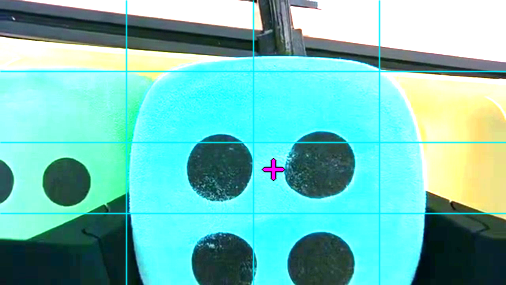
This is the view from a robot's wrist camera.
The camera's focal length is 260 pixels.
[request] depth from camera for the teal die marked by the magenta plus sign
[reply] Approximately 66 mm
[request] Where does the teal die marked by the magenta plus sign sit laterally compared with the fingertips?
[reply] Left 5 mm
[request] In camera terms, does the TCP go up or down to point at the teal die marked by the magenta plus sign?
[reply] Up
